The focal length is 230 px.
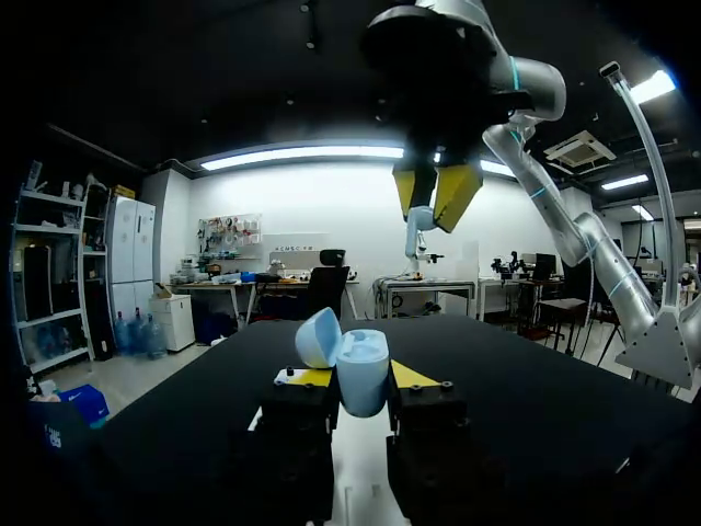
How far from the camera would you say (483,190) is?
3.24 metres

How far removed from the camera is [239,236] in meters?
2.93

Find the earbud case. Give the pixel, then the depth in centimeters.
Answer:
(364, 378), 8.7 centimeters

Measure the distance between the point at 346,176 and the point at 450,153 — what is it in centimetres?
329.4

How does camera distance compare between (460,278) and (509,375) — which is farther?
(460,278)

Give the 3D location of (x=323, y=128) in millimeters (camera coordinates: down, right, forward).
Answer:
(-2019, -590, 2673)

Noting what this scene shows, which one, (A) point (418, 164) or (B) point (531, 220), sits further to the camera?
(B) point (531, 220)

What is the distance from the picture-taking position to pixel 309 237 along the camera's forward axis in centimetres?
303.0

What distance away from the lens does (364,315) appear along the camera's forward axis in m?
3.04

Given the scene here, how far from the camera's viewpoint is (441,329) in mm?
575

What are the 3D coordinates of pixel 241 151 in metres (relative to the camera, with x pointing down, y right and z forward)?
(-1.802, -1.817, 2.646)

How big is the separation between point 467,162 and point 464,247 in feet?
10.39

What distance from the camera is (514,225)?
325.5 cm

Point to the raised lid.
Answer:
(319, 336)

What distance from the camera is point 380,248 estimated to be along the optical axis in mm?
3093

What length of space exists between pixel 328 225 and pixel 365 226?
1.659ft

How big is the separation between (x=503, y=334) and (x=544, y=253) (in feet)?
13.42

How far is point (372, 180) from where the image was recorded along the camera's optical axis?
3.13 m

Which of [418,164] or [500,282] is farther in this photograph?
[500,282]
